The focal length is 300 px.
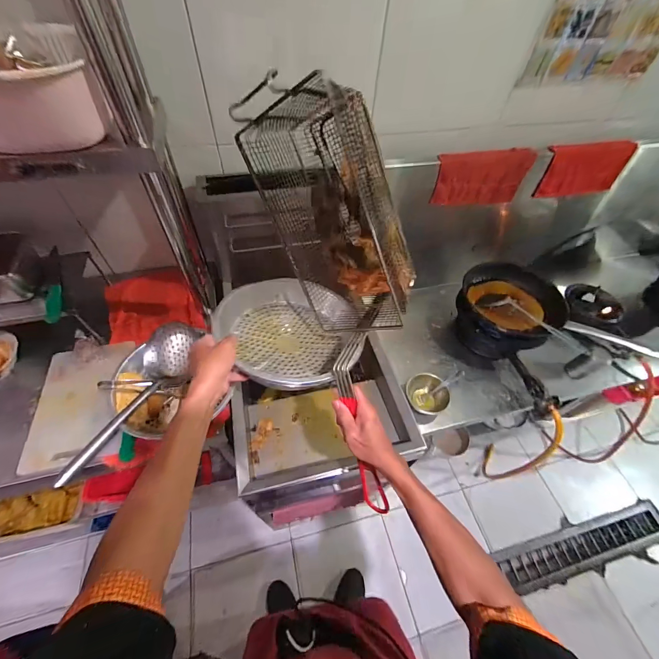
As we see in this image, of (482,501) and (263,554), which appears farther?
(482,501)

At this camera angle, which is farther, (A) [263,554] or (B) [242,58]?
(A) [263,554]

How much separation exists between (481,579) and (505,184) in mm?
1054

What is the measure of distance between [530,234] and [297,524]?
74.65 inches

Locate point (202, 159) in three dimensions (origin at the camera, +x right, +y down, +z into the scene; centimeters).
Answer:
(-32.4, -43.1, 78.1)

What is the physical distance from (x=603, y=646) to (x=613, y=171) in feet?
5.804

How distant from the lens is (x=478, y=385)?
1030 millimetres

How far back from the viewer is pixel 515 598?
1.175 ft

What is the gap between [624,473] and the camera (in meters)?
1.582

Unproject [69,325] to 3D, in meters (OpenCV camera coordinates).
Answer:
(-0.748, -0.009, 0.860)

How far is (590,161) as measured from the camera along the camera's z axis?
3.305ft

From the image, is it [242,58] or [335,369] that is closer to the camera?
[335,369]

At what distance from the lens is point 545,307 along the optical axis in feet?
3.414

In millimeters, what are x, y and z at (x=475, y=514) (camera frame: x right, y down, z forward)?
(678, 869, 1414)

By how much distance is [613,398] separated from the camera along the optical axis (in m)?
1.310

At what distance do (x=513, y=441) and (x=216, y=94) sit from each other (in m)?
1.875

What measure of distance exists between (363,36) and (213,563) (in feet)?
5.864

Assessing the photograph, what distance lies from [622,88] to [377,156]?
1016mm

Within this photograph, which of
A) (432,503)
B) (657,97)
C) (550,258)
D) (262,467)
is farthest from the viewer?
(550,258)

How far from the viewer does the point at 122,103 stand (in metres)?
0.487

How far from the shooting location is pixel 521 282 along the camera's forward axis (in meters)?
1.043

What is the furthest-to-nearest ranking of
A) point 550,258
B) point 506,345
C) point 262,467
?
point 550,258
point 506,345
point 262,467

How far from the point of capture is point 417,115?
43.00 inches
